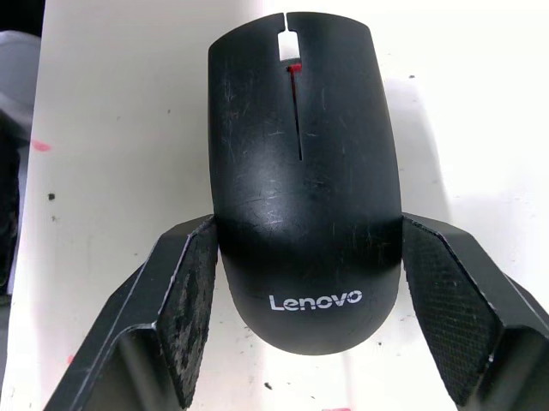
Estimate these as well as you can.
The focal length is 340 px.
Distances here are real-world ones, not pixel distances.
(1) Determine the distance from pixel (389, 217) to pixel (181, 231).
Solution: Roughly 58 millimeters.
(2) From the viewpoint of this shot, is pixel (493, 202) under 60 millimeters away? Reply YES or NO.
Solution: NO.
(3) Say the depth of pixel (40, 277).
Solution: Roughly 133 millimeters.
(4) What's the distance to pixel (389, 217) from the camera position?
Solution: Roughly 97 millimeters.
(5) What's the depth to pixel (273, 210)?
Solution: Roughly 93 millimeters.
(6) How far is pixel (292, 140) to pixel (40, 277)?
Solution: Roughly 116 millimeters.
